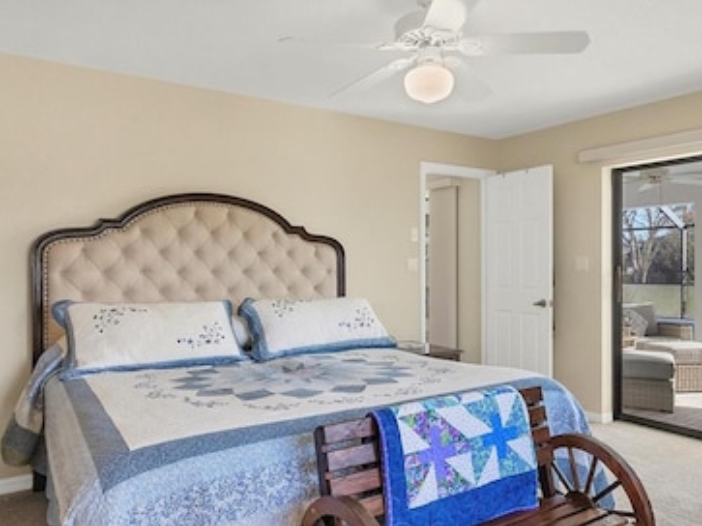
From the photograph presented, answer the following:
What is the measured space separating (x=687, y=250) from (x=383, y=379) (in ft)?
9.97

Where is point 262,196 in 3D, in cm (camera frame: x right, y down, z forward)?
(-62, -47, 417)

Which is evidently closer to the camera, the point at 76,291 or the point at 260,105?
the point at 76,291

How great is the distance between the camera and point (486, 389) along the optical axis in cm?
231

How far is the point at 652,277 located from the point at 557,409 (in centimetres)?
268

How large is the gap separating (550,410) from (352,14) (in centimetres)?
200

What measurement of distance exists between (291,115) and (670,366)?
349 cm

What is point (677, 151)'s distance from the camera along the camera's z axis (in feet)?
13.1

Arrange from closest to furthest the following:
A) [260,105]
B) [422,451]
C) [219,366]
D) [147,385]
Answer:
[422,451]
[147,385]
[219,366]
[260,105]

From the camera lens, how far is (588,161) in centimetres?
455

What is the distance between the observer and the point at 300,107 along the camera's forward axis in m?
4.33

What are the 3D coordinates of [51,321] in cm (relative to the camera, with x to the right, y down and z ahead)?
(-168, 34, 339)

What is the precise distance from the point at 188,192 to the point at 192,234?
287 millimetres

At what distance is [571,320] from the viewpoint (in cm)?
476

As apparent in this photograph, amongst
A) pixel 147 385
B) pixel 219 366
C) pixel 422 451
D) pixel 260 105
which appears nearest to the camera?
pixel 422 451

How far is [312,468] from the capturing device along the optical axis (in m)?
1.88

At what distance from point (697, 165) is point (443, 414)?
3378 mm

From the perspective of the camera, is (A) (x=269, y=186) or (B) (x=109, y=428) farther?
(A) (x=269, y=186)

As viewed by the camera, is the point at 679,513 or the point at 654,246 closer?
the point at 679,513

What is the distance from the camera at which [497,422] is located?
201cm

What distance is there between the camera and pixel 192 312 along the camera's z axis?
3326mm

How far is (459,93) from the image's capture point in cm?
287

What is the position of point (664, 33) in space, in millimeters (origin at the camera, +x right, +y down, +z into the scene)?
(1612, -1174, 2925)
